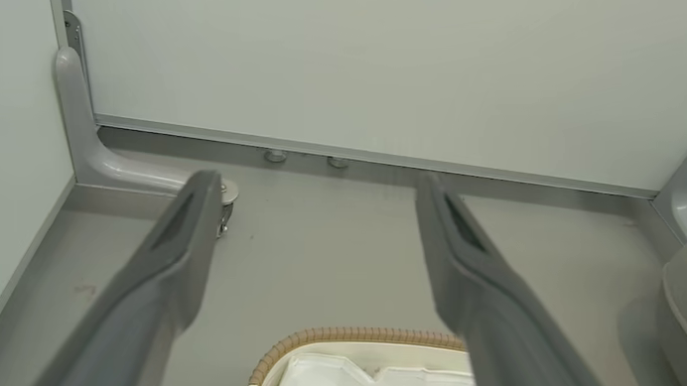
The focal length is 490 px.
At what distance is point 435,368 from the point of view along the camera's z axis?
473mm

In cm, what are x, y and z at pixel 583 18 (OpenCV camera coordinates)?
(31.0, -22.7, 63.2)

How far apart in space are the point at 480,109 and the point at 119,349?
0.71 metres

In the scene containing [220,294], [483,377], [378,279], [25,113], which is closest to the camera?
[483,377]

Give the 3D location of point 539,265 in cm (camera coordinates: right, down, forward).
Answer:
(29.9, 10.9, 77.2)

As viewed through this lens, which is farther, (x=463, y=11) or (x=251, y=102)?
(x=251, y=102)

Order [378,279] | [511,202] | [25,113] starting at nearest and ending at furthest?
1. [25,113]
2. [378,279]
3. [511,202]

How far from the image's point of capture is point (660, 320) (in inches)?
24.85

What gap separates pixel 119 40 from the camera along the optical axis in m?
0.60

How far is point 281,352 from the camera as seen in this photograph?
1.352 ft

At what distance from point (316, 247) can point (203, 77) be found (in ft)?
0.95

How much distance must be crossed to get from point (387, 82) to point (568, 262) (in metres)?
0.41

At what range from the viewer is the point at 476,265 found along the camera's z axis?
0.274 ft

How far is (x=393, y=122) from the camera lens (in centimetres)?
72.7

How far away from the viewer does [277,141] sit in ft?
2.42

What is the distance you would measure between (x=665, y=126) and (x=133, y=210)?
80.4 centimetres

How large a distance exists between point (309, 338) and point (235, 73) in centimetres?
38.7

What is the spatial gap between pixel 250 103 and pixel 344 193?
0.716 ft

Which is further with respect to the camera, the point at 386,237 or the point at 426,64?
the point at 386,237

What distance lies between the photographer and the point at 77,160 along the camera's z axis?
1.863ft

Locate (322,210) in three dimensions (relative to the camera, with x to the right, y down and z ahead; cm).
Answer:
(-3.3, 2.6, 75.6)

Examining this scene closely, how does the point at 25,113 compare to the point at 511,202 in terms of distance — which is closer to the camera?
the point at 25,113

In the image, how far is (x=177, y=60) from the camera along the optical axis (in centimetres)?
63.1
